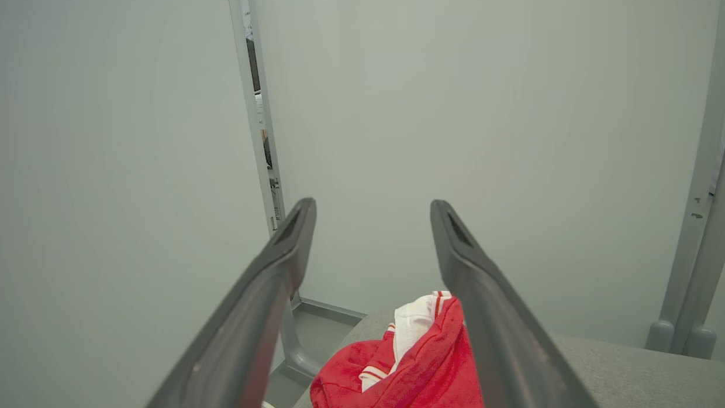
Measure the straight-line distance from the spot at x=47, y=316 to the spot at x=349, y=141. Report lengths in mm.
637
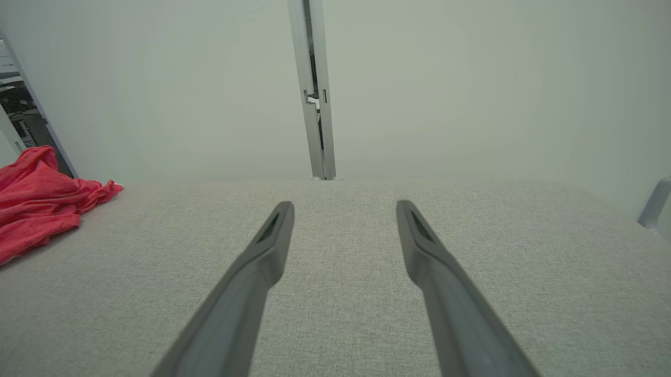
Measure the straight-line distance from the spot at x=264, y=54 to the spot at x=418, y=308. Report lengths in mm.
698
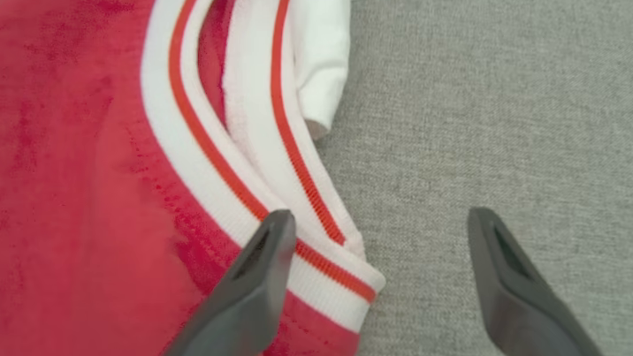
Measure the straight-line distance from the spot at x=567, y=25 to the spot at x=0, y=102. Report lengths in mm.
209
